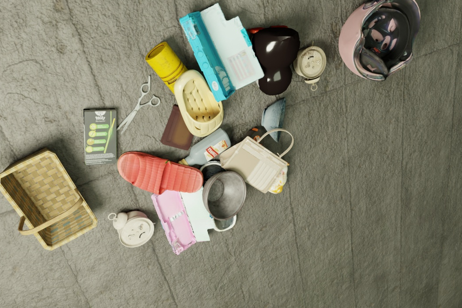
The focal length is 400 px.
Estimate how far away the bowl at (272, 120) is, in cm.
121.8
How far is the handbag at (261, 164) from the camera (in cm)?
118.8
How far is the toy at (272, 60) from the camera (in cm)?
111.5
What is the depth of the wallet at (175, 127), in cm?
115.1
